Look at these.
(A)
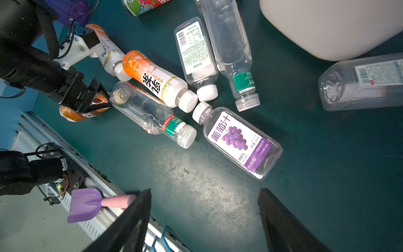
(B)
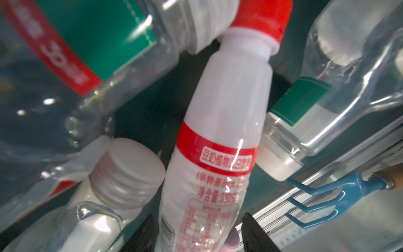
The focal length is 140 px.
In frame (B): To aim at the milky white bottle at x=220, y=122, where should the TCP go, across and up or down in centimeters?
right 1.1 cm, then up 6.3 cm
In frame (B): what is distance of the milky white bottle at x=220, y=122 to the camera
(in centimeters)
roughly 6.7 cm
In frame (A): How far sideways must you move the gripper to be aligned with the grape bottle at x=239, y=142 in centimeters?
right 6.4 cm
